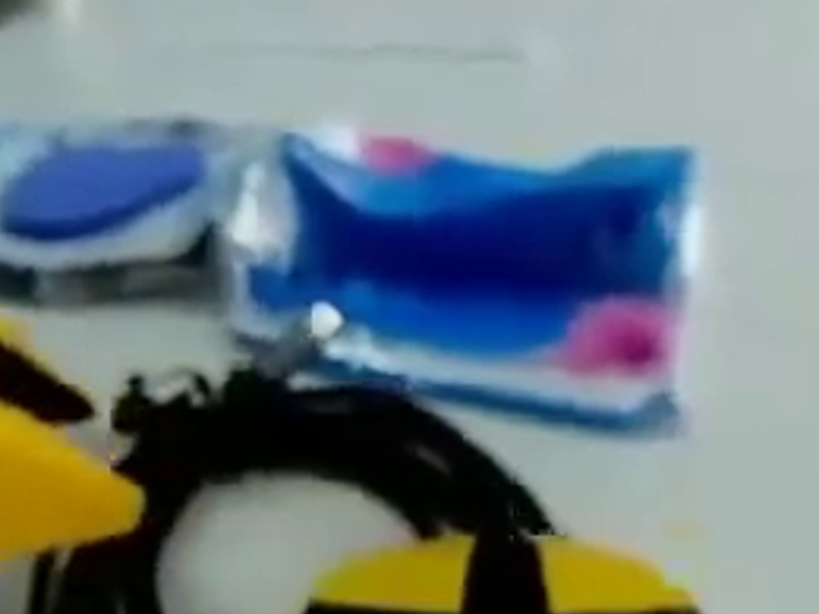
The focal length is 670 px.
- Using the usual image convention with the origin at the top-left corner, which has a greater row index: the blue pack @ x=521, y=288 or the blue oval sponge?
- The blue pack
- If you average the pixel positions of the blue oval sponge and the blue pack, is the result to the right or left of the blue pack?
- Left
- Which arrow key, right or left, moves a cursor on this image from the blue pack toward the blue oval sponge?
- Left
- If this image were a map with north pointing down, which of the blue pack or the blue oval sponge would lie further north?
- The blue pack
